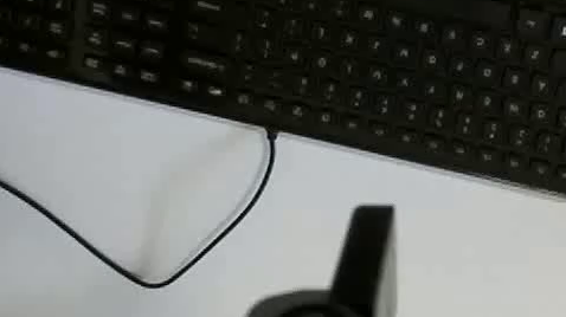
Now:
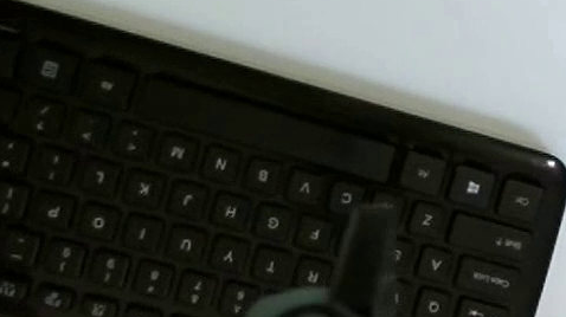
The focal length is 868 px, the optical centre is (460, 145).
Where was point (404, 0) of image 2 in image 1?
out of view
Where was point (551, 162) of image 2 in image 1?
out of view
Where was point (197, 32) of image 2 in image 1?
out of view
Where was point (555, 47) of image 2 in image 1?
out of view
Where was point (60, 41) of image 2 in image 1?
out of view
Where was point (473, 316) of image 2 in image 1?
out of view
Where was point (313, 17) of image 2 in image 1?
out of view
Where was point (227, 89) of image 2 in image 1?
out of view
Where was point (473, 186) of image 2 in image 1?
out of view
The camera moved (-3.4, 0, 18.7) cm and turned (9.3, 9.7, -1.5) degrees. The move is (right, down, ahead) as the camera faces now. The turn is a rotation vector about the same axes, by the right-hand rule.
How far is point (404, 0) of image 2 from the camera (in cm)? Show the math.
Same point in image 1: out of view, so can't triangulate
Depth by eye ≈ 39.7 cm
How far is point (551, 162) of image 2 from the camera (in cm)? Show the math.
Same point in image 1: out of view, so can't triangulate
Depth by eye ≈ 40.3 cm
